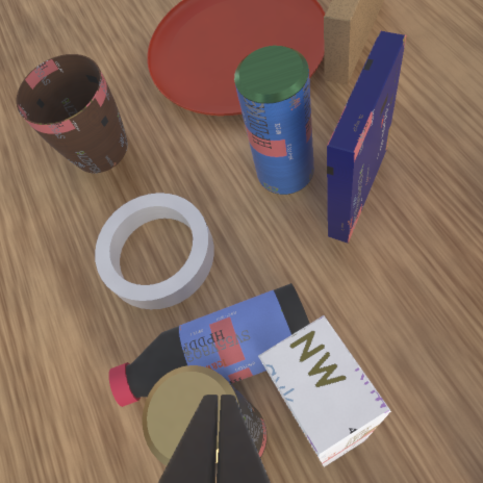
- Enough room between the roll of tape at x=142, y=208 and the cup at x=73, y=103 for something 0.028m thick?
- yes
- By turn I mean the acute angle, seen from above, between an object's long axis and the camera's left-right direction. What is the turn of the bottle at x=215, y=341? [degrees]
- approx. 19 deg
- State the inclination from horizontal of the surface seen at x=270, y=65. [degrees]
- approx. 0 deg
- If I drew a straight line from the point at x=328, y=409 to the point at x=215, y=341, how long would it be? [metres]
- approx. 0.157m
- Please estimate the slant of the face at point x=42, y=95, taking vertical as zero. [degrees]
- approx. 4 deg
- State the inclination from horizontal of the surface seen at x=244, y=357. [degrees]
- approx. 42 deg
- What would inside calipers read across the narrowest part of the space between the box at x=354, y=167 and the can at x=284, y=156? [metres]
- approx. 0.034m
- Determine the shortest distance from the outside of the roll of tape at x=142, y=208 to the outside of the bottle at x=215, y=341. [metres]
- approx. 0.031m
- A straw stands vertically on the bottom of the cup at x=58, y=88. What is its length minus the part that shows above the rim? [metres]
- approx. 0.088m
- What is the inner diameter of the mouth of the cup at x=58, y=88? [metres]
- approx. 0.078m
